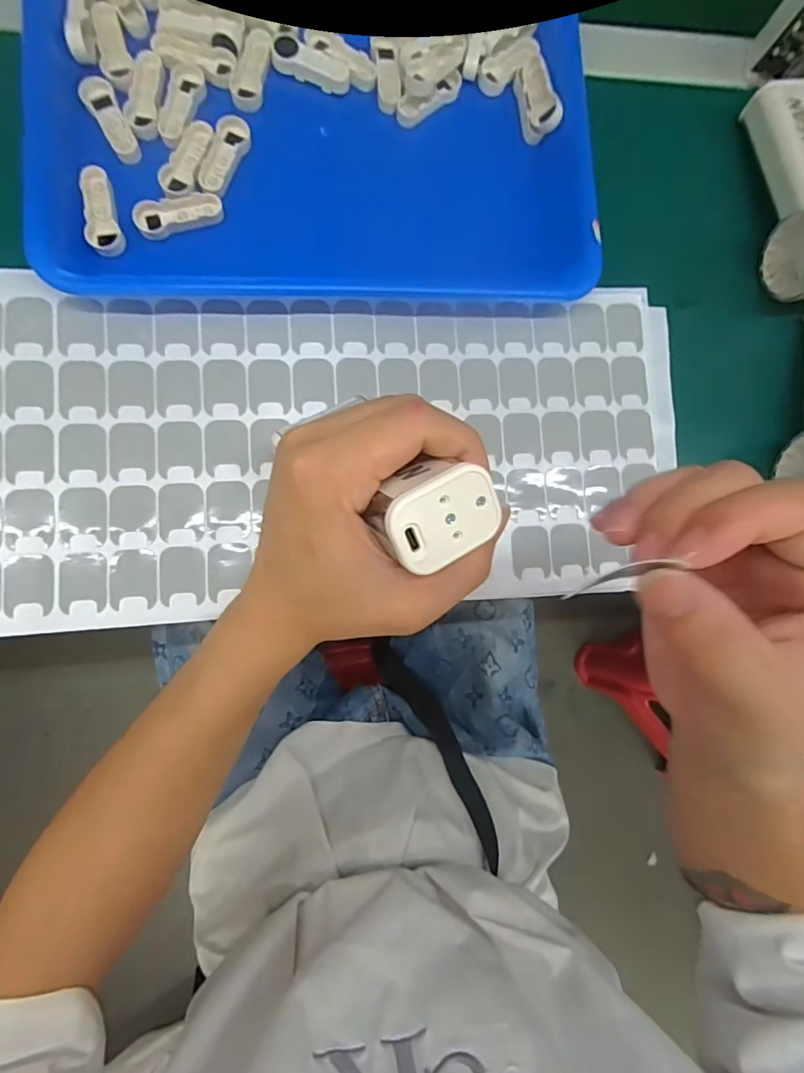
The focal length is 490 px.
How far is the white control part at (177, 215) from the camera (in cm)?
29.8
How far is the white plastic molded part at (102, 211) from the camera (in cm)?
29.1
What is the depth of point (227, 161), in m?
0.300
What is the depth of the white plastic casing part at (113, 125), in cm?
29.7
